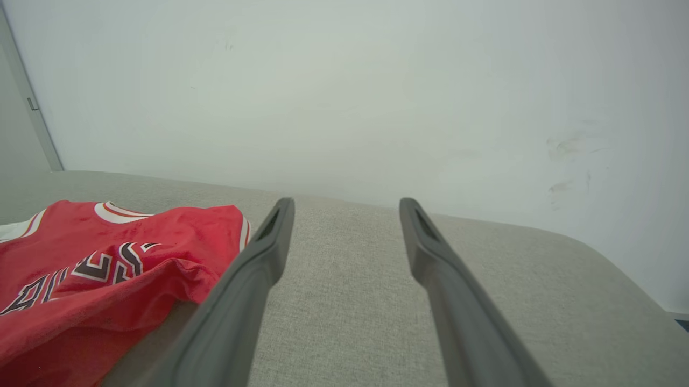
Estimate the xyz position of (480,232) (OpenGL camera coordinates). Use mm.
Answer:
(214, -65, -406)

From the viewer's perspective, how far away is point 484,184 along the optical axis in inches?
23.01

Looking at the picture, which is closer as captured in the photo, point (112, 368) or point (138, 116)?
point (112, 368)

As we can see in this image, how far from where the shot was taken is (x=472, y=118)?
1.760 ft

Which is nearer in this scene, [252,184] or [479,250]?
[479,250]

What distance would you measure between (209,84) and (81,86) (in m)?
0.39

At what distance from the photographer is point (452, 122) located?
0.55m

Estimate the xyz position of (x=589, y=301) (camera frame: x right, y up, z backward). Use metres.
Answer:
(0.281, -0.126, -0.285)

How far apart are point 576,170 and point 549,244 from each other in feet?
0.87

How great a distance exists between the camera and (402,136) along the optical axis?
0.57m

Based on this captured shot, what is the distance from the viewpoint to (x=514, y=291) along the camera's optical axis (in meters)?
0.29

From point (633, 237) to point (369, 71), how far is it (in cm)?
72.2

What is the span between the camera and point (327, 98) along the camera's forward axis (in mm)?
567

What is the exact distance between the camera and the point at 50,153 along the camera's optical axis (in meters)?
0.76

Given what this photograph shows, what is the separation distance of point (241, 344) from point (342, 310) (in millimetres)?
198

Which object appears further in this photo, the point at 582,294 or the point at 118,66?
the point at 118,66

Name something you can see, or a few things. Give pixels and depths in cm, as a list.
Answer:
- garment (134, 231): 27.8 cm

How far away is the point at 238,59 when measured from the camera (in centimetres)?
56.6
